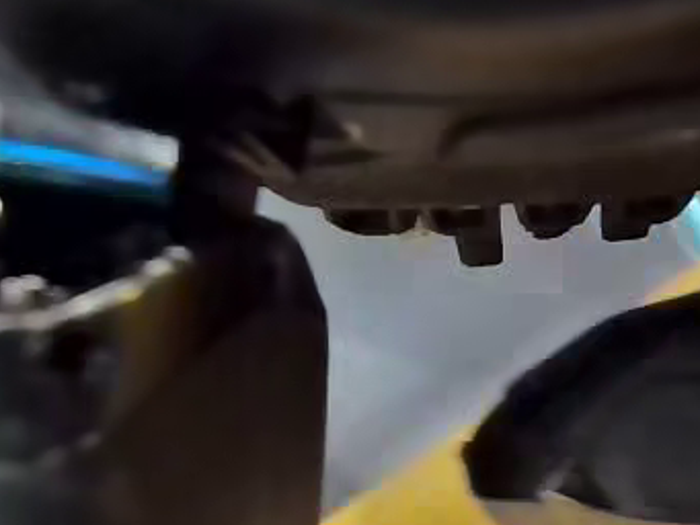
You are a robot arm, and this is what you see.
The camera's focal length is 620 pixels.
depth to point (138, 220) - 2.3 inches.
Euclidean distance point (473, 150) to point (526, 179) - 0.4 inches.
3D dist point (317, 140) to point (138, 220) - 0.7 inches.
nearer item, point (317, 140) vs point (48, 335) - Point (48, 335).
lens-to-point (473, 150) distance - 2.5 inches.
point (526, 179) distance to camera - 2.8 inches.
